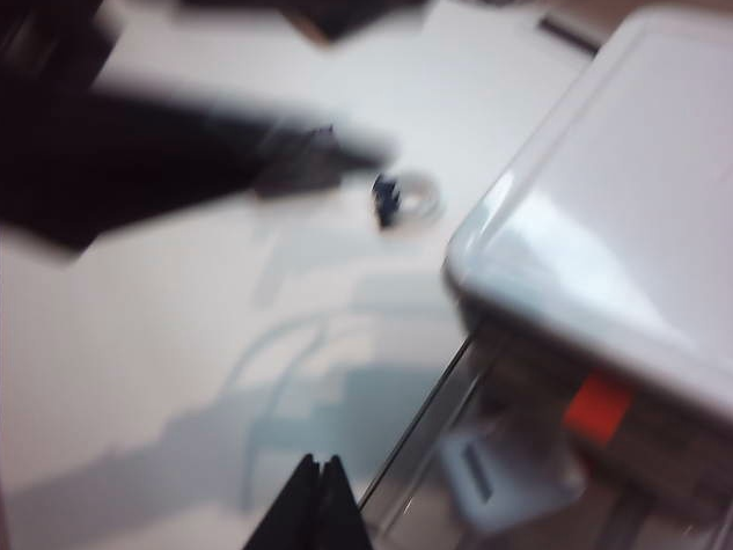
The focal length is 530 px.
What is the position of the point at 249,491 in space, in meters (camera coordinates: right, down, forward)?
(-0.070, 0.129, 0.317)

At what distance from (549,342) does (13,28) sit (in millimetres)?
170

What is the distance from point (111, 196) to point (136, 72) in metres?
0.58

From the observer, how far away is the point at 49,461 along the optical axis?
36.2 cm

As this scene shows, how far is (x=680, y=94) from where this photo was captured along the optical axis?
8.03 inches

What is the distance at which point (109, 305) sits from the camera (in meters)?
0.43

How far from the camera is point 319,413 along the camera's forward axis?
1.092ft

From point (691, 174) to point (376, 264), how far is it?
230mm

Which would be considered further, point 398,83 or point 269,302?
point 398,83

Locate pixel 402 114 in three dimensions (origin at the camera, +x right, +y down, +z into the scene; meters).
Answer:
(0.032, -0.143, 0.469)

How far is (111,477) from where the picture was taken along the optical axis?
0.34 metres

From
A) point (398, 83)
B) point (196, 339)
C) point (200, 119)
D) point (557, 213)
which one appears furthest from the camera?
point (398, 83)

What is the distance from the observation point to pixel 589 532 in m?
0.26

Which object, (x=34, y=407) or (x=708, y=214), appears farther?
(x=34, y=407)

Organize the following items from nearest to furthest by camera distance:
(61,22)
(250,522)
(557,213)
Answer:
1. (61,22)
2. (557,213)
3. (250,522)

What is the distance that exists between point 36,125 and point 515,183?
155mm

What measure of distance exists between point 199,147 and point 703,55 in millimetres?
212

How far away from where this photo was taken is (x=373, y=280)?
0.38m

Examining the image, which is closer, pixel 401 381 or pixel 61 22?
pixel 61 22

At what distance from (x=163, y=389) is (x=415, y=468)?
18.5cm

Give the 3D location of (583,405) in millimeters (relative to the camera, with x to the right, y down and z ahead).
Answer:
(71, 43, 174)

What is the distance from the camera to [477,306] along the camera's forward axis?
18.4 centimetres

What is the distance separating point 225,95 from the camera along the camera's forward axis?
1.801ft
